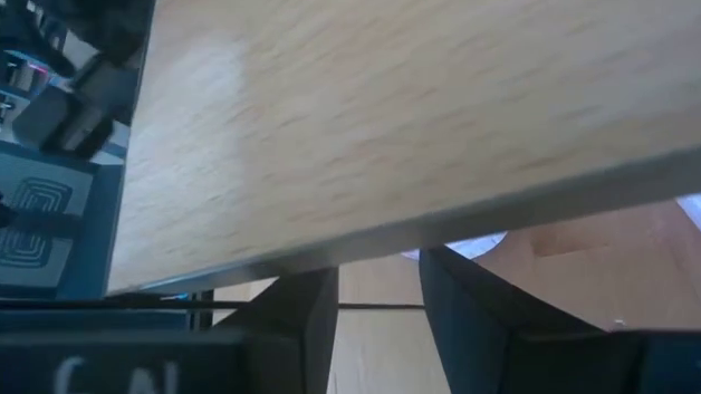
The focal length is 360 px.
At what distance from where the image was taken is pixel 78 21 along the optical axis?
19.5 centimetres

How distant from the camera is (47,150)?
0.621 ft

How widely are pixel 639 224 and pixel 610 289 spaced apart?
1.11 inches

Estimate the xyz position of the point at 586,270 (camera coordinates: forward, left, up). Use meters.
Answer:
(0.147, -0.098, -0.030)

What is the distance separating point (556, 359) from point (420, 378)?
0.144m

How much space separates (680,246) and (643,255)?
1.1 centimetres

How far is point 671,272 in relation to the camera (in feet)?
0.431

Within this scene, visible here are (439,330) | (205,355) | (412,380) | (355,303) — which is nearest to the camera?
(205,355)

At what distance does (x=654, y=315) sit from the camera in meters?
0.131

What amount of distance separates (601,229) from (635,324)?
1.48 inches

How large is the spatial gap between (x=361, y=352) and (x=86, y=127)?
0.192m

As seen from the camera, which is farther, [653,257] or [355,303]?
[355,303]

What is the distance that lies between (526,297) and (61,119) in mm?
232

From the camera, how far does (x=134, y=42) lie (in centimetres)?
19.9

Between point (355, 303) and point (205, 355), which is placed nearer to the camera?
point (205, 355)

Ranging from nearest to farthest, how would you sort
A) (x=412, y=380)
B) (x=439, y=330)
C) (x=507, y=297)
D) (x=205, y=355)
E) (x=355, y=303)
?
1. (x=205, y=355)
2. (x=507, y=297)
3. (x=439, y=330)
4. (x=412, y=380)
5. (x=355, y=303)

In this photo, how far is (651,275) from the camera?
13.5 centimetres

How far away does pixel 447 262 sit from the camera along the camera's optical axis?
0.088m

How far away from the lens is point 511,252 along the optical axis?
16.8 cm

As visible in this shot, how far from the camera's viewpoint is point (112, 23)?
0.196 meters

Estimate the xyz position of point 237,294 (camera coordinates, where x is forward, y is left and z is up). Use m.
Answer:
(0.279, 0.088, -0.075)

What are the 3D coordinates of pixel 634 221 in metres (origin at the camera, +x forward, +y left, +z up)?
(0.142, -0.114, -0.010)

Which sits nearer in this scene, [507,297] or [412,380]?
[507,297]
